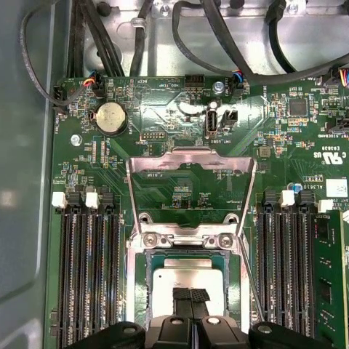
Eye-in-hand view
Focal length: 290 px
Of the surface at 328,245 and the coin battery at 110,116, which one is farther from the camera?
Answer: The coin battery at 110,116.
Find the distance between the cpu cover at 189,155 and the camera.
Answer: About 0.13 m.
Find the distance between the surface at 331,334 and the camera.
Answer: About 0.15 m.
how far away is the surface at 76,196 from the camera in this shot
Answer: About 0.17 m.
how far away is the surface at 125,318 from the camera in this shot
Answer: About 0.18 m.
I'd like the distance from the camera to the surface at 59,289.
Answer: About 0.18 m.
